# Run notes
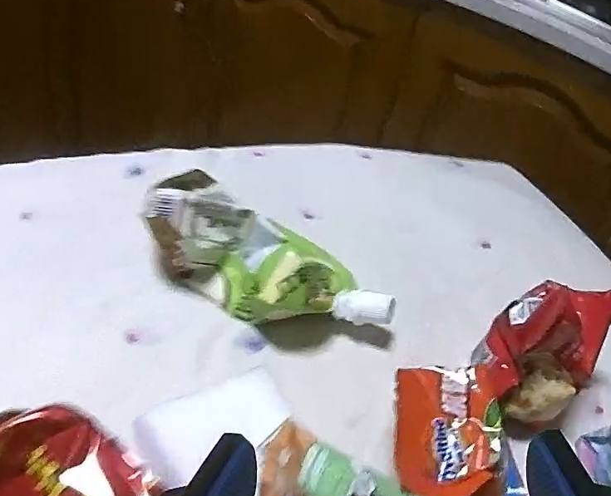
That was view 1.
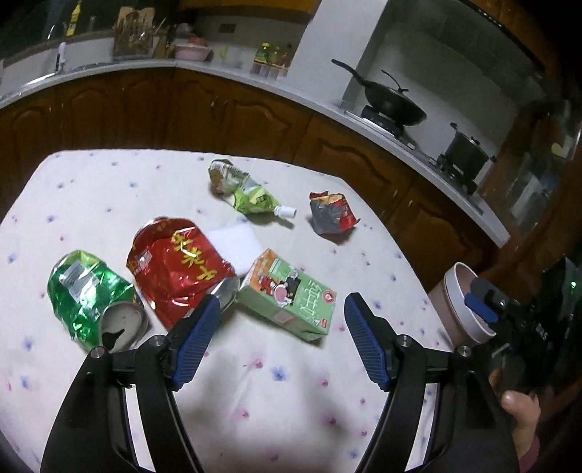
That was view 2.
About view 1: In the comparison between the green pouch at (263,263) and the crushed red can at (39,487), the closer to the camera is the crushed red can.
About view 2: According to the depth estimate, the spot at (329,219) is 31.1 cm from the camera.
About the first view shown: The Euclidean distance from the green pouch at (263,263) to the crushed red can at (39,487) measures 15.0 cm.
